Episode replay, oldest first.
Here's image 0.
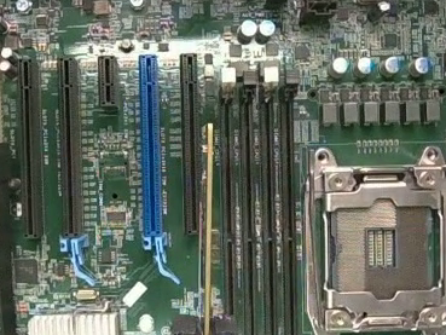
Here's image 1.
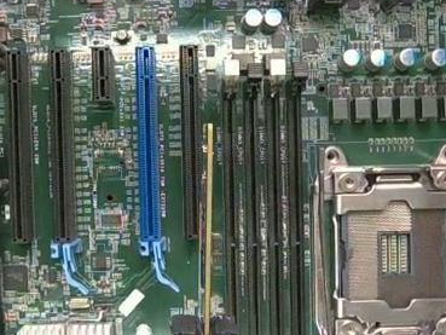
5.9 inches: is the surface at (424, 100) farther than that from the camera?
Yes.
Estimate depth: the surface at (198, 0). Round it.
About 9 inches.
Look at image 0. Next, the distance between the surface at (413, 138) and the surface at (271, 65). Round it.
The distance is about 3 inches.
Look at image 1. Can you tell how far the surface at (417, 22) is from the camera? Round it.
9 inches.
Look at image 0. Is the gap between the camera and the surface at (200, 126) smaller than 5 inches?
No.
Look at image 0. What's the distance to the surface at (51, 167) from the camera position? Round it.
It's roughly 9 inches from the lens.
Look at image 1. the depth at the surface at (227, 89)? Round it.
It's roughly 9 inches from the lens.
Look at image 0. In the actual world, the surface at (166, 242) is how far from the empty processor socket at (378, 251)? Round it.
approx 4 inches
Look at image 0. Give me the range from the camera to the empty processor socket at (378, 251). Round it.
Depth: 10 inches.
